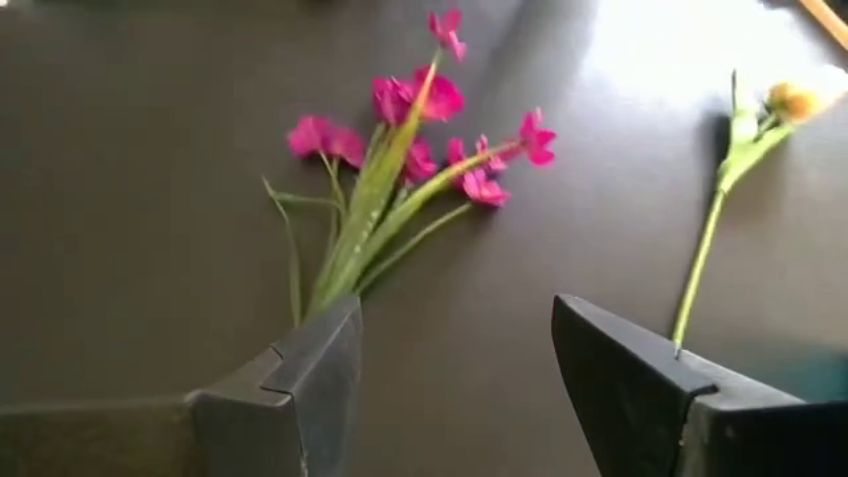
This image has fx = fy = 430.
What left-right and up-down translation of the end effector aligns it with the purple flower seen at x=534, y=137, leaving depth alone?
6.0 cm right, then 1.6 cm up
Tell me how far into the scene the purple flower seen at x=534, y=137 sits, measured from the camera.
30.1 cm
